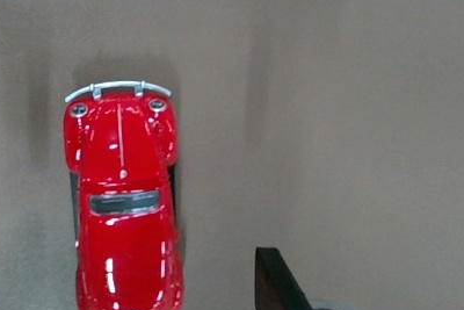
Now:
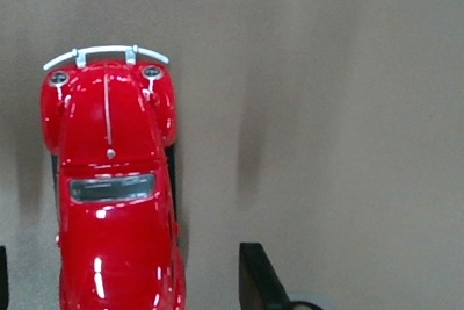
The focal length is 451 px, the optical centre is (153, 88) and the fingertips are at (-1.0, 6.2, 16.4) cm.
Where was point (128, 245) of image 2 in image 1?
[135, 249]
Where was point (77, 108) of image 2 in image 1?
[94, 135]
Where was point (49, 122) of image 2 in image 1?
[70, 145]
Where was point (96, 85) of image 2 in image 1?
[110, 114]
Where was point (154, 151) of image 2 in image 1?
[159, 171]
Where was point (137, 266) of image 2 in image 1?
[143, 267]
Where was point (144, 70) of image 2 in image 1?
[150, 102]
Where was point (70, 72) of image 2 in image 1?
[88, 104]
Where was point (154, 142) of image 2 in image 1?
[159, 163]
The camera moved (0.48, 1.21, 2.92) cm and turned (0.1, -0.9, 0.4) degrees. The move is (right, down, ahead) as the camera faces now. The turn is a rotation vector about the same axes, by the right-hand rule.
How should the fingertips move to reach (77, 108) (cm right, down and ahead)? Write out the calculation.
Same point in image 1: (94, 135)
Lens distortion: small
With the camera's turn undone = (94, 135) rotated by (-0.1, 0.9, -0.4) degrees = (102, 136)
Shift in y = 136 - 108 = 28 px
Pixels from centre = 136 - 88 = 48 px
Depth = (focal length × move down - pixels from centre × move ahead) / shift = (451 × 1.21 - 48 × 2.92) / 28 = (545.71 - 140.16) / 28 = 405.55 / 28 = 14.5 cm
Right of the camera = (x - centre x) × depth / focal length = (77 - 153) × 14.5 / 451 = -2.4 cm
Down from the camera = (y - centre y) × depth / focal length = (108 - 88) × 14.5 / 451 = 0.6 cm
Offset = (right, down, depth) - fingertips = (-2.4, 0.6, 14.5) - (-1.0, 6.2, 16.4) = (-1.4, -5.6, -1.9) cm
Between the fingers? no
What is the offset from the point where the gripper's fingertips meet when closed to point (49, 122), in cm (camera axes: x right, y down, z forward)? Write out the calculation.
Same point in image 1: (70, 145)
Lens distortion: small
With the camera's turn undone = (70, 145) rotated by (-0.1, 0.9, -0.4) degrees = (78, 146)
Shift in x = 78 - 49 = 29 px
Pixels from centre = 78 - 153 = -75 px
Depth = (focal length × move right - pixels from centre × move ahead) / shift = (451 × 0.48 - (-75) × 2.92) / 29 = (216.48 - (-219)) / 29 = 435.48 / 29 = 15.0 cm
Right of the camera = (x - centre x) × depth / focal length = (49 - 153) × 15.0 / 451 = -3.5 cm
Down from the camera = (y - centre y) × depth / focal length = (122 - 88) × 15.0 / 451 = 1.1 cm
Offset = (right, down, depth) - fingertips = (-3.5, 1.1, 15.0) - (-1.0, 6.2, 16.4) = (-2.5, -5.1, -1.4) cm
Between the fingers? no
